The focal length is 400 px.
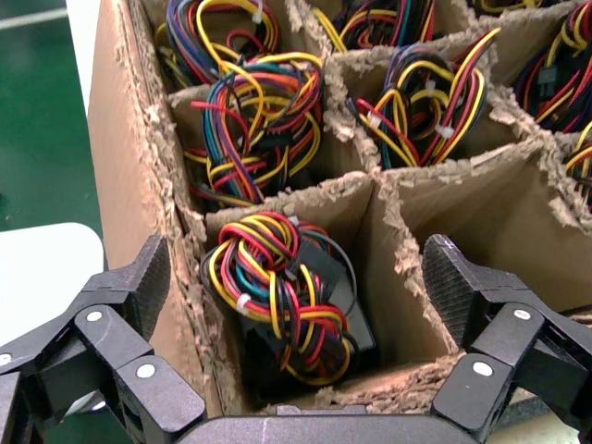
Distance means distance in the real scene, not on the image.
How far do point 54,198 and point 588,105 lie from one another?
55.28 inches

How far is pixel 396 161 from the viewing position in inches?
8.62

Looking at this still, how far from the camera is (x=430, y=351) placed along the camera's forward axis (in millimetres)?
178

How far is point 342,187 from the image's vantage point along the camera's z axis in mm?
191

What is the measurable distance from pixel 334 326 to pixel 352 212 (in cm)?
6.0

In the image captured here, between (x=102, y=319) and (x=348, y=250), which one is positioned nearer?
(x=102, y=319)

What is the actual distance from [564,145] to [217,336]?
191mm

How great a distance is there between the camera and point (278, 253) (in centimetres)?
17.6

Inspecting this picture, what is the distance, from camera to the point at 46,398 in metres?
0.09

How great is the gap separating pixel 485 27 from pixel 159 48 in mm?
184

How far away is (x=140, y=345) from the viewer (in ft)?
0.28

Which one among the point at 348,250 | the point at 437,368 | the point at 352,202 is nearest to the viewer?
the point at 437,368

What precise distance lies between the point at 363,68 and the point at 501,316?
167mm

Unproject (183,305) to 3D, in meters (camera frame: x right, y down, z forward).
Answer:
(-0.044, 0.033, 0.155)

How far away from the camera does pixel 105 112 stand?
22.8cm

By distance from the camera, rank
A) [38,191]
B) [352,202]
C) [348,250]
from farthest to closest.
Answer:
[38,191] > [348,250] > [352,202]

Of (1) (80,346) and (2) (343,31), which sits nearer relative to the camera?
(1) (80,346)

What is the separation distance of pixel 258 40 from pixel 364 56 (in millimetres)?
71

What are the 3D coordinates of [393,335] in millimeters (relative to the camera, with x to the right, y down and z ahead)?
(49, 58, 209)

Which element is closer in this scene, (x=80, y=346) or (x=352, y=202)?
(x=80, y=346)

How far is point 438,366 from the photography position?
0.530ft

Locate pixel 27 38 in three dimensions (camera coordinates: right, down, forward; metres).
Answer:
(-1.027, -0.702, 1.466)

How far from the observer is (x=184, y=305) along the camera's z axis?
0.509ft
